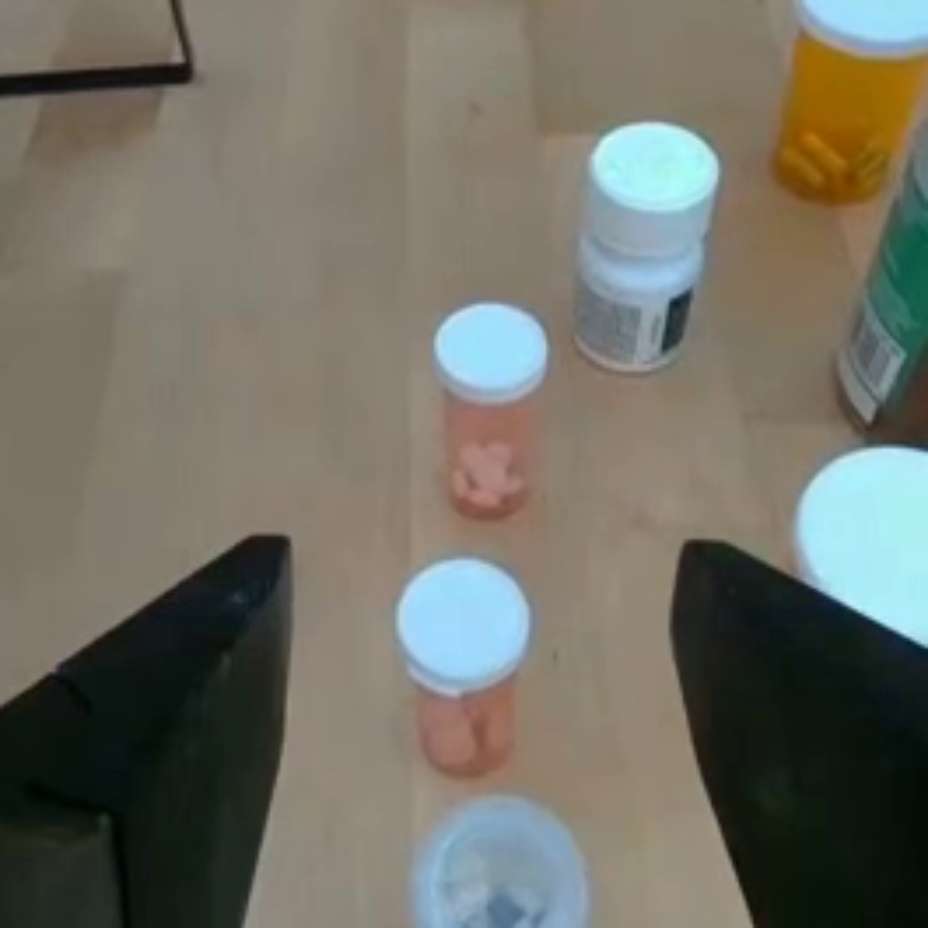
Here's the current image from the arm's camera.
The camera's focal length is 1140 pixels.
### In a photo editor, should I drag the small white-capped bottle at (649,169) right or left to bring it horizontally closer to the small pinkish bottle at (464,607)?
Left.

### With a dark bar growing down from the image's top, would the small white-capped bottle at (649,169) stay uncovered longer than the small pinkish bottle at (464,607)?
No.

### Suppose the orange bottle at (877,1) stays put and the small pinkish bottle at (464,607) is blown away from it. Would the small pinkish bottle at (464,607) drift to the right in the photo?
No.

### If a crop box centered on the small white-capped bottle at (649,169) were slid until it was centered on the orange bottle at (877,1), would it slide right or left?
Right.

